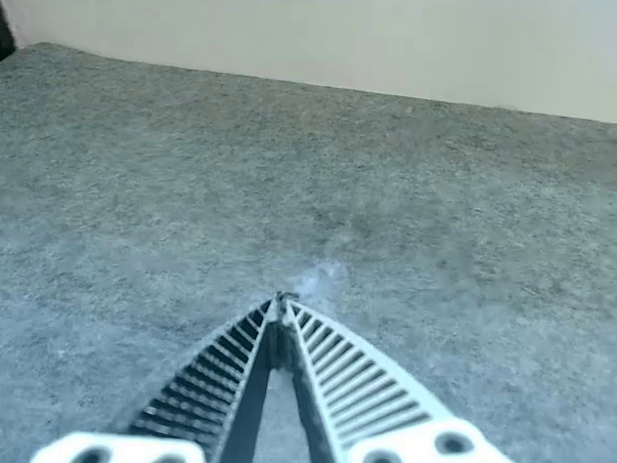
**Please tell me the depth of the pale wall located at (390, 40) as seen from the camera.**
It's about 41.1cm away.

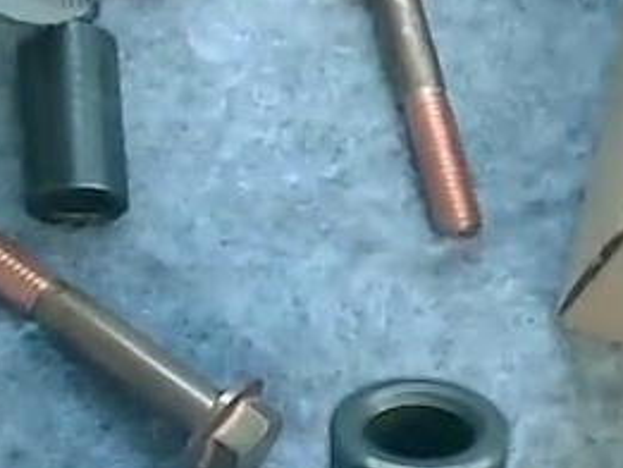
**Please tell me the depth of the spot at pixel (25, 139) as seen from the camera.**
It's about 20.7cm away.

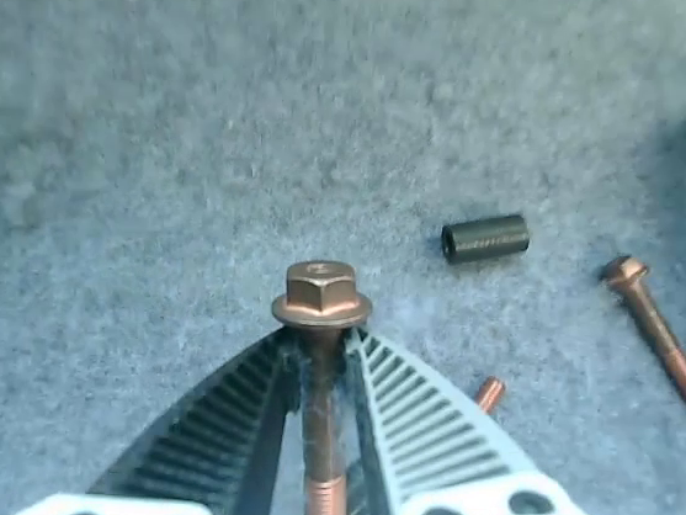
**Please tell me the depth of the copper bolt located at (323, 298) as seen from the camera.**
It's about 11.8cm away.

